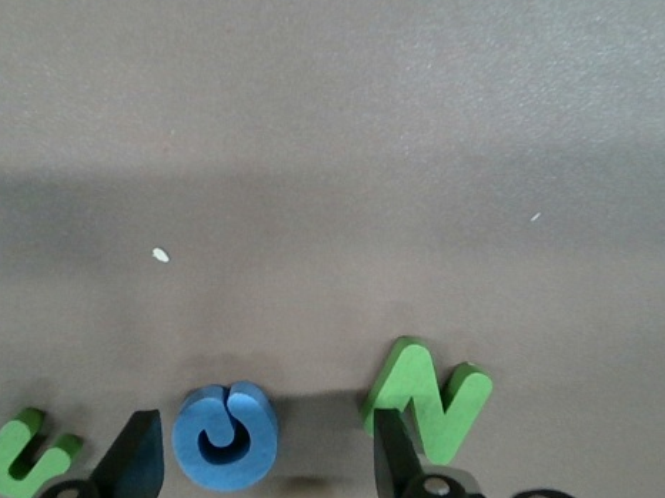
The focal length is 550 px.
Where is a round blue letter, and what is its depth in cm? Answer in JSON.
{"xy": [226, 435], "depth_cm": 16.1}
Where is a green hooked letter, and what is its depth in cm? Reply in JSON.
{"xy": [2, 463], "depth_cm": 16.4}
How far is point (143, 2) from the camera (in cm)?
15.1
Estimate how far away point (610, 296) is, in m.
0.163
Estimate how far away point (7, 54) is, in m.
0.153
